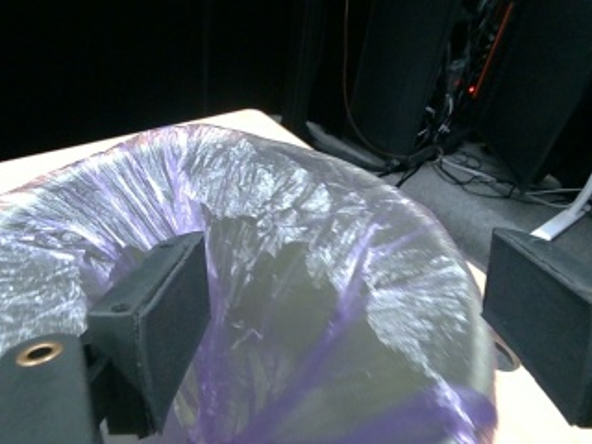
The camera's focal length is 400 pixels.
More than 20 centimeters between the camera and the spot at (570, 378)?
No.
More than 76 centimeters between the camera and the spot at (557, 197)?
Yes.
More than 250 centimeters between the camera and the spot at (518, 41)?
No.
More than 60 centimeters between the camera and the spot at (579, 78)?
Yes.
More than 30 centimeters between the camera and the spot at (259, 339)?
No.
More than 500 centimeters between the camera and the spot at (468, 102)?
No.
